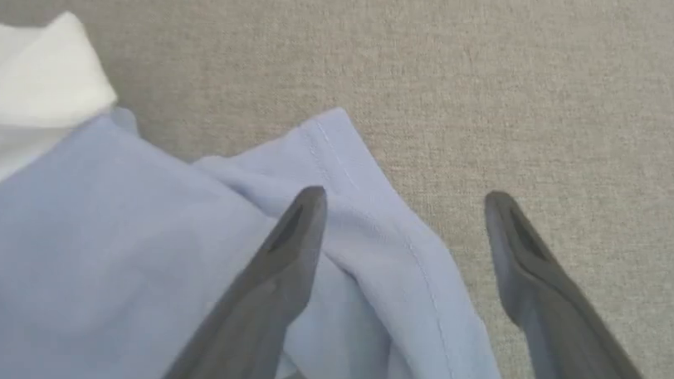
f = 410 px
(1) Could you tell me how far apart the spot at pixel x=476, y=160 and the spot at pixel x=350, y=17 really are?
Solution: about 87 millimeters
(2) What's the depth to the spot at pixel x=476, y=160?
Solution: about 163 millimeters
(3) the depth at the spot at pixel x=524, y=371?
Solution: about 142 millimeters
